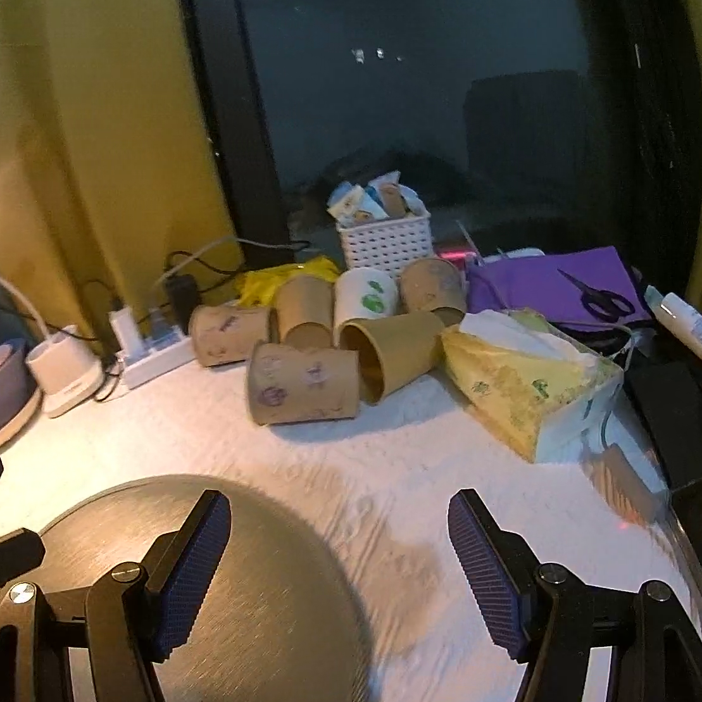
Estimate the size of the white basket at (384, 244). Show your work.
Real size: about 9.7 cm
Edge pixels: (343, 255), (432, 241)
Size in pixels = sqrt((432 - 343)^2 + (255 - 241)^2) = 90 px
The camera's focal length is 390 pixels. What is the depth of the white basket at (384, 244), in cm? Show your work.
Depth = focal length * real size / size in pixels = 390 * 9.7 / 90 = 42.0 cm
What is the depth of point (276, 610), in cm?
19.4
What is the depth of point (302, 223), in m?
0.525
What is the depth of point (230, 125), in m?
0.398
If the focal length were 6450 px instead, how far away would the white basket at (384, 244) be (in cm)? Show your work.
Depth = focal length * real size / size in pixels = 6450 * 9.7 / 90 = 695.2 cm
